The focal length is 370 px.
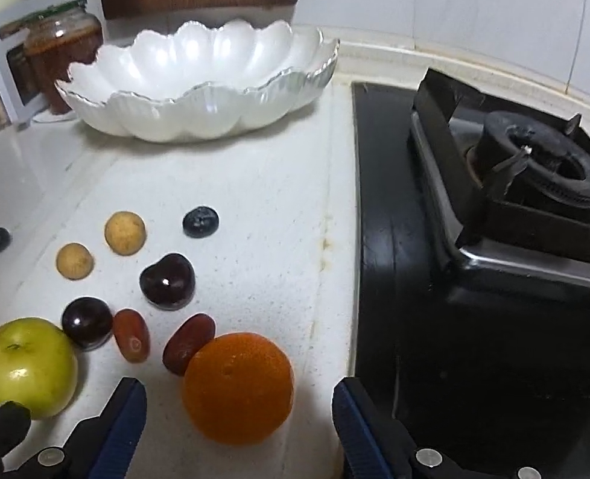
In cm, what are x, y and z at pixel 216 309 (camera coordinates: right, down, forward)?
(-4.0, 3.6, 18.6)

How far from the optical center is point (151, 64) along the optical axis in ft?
1.329

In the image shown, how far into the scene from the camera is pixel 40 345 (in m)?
0.121

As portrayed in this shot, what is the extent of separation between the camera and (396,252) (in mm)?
215

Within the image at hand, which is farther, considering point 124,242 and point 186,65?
point 186,65

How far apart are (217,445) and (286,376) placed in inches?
1.75

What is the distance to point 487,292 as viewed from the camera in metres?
0.197

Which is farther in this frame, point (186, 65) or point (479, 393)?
point (186, 65)

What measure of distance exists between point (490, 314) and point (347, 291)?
3.29 inches

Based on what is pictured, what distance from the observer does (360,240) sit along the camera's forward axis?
228 millimetres

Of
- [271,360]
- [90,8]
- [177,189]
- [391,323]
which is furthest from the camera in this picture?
[90,8]

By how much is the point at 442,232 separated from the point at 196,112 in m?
0.185

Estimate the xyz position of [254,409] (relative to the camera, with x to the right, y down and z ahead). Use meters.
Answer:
(-0.013, 0.060, 0.121)

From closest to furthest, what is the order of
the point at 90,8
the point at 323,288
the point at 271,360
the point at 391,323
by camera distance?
the point at 271,360 < the point at 391,323 < the point at 323,288 < the point at 90,8

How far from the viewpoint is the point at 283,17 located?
0.430m

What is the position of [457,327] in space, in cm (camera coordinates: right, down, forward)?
(8.6, 4.3, 17.8)

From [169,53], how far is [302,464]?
1.526ft

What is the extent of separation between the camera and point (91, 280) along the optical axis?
0.645 feet

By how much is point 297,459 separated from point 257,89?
231 millimetres

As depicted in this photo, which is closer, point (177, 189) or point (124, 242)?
point (124, 242)

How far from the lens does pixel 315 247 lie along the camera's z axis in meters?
0.222

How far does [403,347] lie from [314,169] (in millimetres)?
160

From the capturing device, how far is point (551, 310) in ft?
0.620
